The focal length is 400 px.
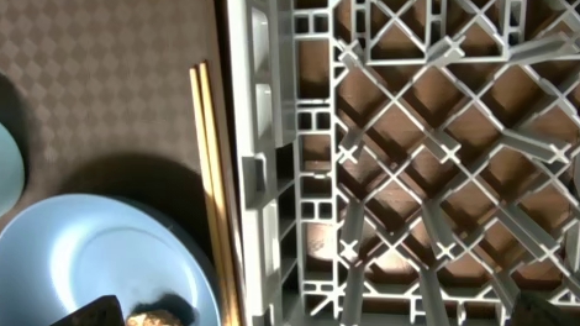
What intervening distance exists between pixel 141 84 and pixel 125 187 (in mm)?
87

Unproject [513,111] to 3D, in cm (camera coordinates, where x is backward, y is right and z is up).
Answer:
(-27.0, 15.7, 3.6)

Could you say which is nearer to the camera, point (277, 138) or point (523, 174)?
point (277, 138)

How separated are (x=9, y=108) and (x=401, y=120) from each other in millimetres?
329

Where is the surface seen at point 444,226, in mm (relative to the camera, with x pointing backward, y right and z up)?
(-229, 92, -38)

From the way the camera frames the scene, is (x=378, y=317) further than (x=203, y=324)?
No

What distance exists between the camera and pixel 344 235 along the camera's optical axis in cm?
23.5

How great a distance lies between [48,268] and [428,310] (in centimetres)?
32.4

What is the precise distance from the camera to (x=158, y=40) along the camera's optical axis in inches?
12.64

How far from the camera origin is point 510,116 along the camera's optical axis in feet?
0.891

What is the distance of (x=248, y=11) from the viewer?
21.1 centimetres

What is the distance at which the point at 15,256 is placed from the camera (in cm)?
34.1

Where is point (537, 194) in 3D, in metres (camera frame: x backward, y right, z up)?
(-0.271, 0.176, -0.022)

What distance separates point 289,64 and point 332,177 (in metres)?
0.085

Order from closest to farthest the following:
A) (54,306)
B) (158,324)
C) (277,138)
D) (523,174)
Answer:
1. (277,138)
2. (523,174)
3. (158,324)
4. (54,306)

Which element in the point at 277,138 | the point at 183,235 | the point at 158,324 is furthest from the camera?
the point at 158,324

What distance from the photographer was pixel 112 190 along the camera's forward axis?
1.155 feet

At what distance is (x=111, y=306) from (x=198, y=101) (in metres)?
0.243

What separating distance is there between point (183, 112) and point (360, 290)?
193mm

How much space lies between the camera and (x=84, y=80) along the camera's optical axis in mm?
341

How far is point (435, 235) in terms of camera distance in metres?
0.223

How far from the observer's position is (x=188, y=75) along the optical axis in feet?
1.050

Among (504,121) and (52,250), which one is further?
(52,250)
